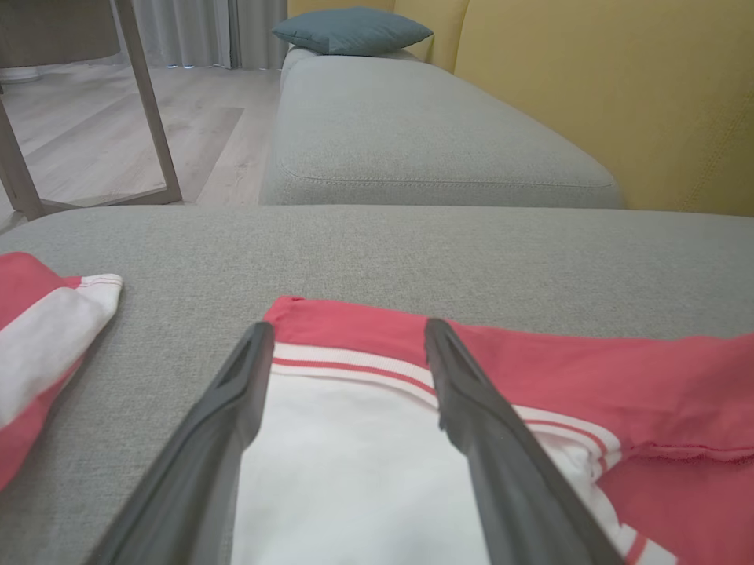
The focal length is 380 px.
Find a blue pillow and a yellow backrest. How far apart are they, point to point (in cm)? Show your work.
Blue pillow: pixel (351, 29), depth ≈ 138.8 cm
Yellow backrest: pixel (668, 95), depth ≈ 54.6 cm
Gap in the image plane ≈ 83.2 cm
Depth gap = 138.8 - 54.6 = 84.2 cm
Straight-line distance = √(gap in the image plane² + depth gap²) = √(83.2² + 84.2²) = 118.4 cm
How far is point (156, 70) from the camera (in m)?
2.924
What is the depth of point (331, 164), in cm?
53.6
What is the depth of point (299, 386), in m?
0.172
